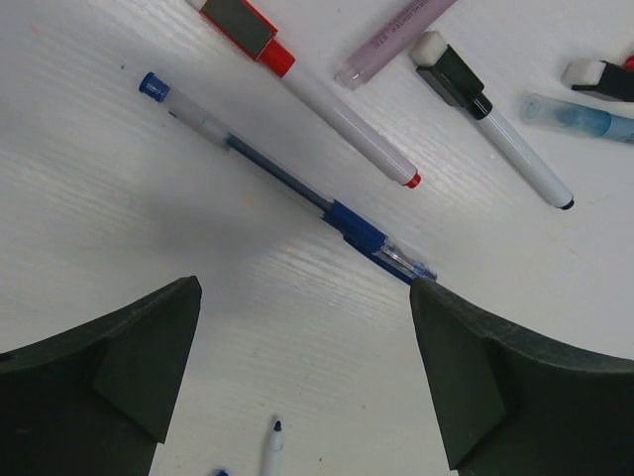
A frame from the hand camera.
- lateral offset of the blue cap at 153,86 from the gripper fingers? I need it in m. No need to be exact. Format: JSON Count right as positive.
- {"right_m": -0.05}
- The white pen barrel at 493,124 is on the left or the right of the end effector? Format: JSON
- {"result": "right"}
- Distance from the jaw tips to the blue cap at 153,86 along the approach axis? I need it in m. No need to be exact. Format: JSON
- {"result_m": 0.05}
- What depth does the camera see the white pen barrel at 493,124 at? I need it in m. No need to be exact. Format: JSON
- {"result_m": 0.16}
